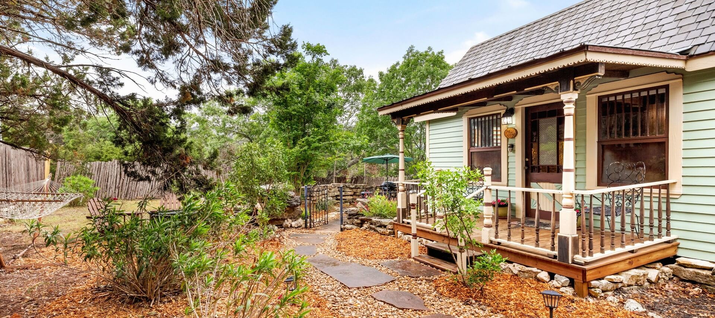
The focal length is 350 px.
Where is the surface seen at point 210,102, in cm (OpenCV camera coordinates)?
(-672, -256, 1583)

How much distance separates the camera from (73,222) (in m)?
7.56

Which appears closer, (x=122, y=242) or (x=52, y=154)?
(x=122, y=242)

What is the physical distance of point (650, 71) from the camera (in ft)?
13.5

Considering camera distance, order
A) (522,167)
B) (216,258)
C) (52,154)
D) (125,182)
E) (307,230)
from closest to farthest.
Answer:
(216,258) < (52,154) < (522,167) < (307,230) < (125,182)

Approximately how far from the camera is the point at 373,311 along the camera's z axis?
3.20 metres

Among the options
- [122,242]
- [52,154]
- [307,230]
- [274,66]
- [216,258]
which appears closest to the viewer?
[216,258]

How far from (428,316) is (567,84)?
260cm

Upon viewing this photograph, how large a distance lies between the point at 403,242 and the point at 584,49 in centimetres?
396

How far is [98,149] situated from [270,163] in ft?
35.1

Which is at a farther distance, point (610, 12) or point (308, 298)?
point (610, 12)

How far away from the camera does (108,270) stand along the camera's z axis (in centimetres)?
340

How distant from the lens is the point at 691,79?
3.84m

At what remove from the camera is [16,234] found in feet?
22.2

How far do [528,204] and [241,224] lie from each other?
4.61 metres

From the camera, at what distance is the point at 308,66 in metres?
11.9

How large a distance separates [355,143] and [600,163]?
8.83 metres

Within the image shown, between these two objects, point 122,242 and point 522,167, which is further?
point 522,167

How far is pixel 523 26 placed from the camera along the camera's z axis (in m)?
7.09

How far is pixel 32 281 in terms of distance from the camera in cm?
402

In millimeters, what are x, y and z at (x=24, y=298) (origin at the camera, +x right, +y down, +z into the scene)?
(-3308, 1391, 3447)

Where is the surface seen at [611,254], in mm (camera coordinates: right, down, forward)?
(2579, 969, 3527)

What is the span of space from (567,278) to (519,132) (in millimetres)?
2795
